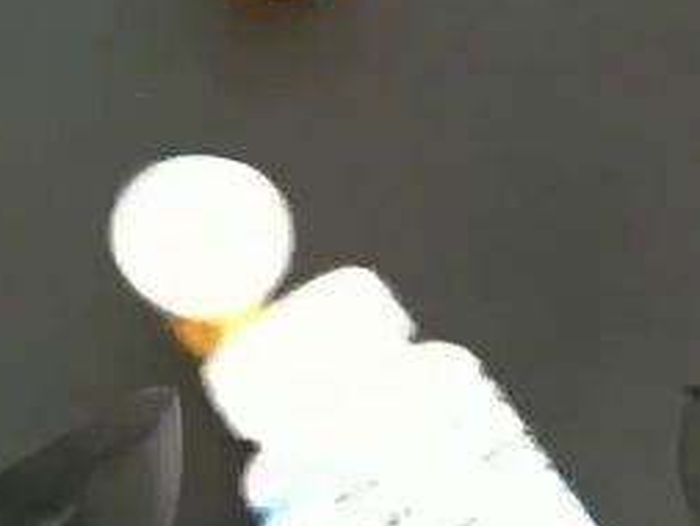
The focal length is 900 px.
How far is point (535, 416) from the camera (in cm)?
20.1
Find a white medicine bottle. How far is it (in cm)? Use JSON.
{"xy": [419, 513], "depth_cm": 15.0}
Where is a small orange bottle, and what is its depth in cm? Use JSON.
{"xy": [200, 245], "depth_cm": 14.7}
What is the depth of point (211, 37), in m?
0.223
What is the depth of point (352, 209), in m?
0.212
